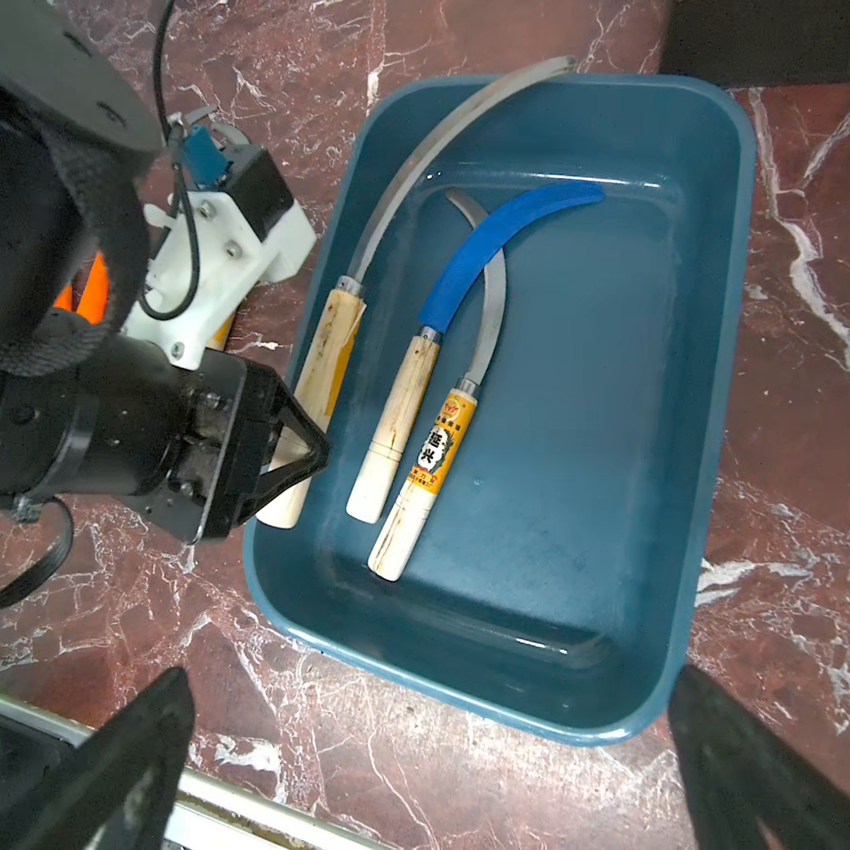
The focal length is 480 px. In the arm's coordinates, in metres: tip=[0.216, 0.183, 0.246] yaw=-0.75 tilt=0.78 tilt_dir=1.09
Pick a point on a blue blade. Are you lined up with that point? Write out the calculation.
Blue blade: at (574, 193)
Spot straight below the gripper: (517, 606)
Error right in the image ≈ 0.054 m
Error up in the image ≈ 0.272 m
Image right, in the arm's axes = (cos(yaw), sin(yaw)) = (cos(-0.75), sin(-0.75)) = (0.732, -0.682)
Image up, in the arm's axes = (-sin(yaw), cos(yaw)) = (0.682, 0.732)
Move = error right × image right + error up × image up = 0.054 × (0.732, -0.682) + 0.272 × (0.682, 0.732) = (0.225, 0.162) m
Target = tip + move = (0.216, 0.183) + (0.225, 0.162) = (0.441, 0.345) m
Distance to move = √(0.225² + 0.162²) = 0.277 m
Lined up (within 0.02 m)? 0.277 ≥ 0.02, so no
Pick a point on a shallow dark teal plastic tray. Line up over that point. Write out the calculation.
Shallow dark teal plastic tray: at (531, 621)
Spot straight below the gripper: (517, 606)
Error right in the image ≈ 0.009 m
Error up in the image ≈ -0.008 m
Image right, in the arm's axes = (cos(yaw), sin(yaw)) = (cos(-0.75), sin(-0.75)) = (0.732, -0.682)
Image up, in the arm's axes = (-sin(yaw), cos(yaw)) = (0.682, 0.732)
Move = error right × image right + error up × image up = 0.009 × (0.732, -0.682) + (-0.008) × (0.682, 0.732) = (0.001, -0.012) m
Target = tip + move = (0.216, 0.183) + (0.001, -0.012) = (0.217, 0.171) m
Distance to move = √(0.001² + (-0.012)²) = 0.012 m
Lined up to begin with (within 0.02 m)? 0.012 < 0.02, so yes
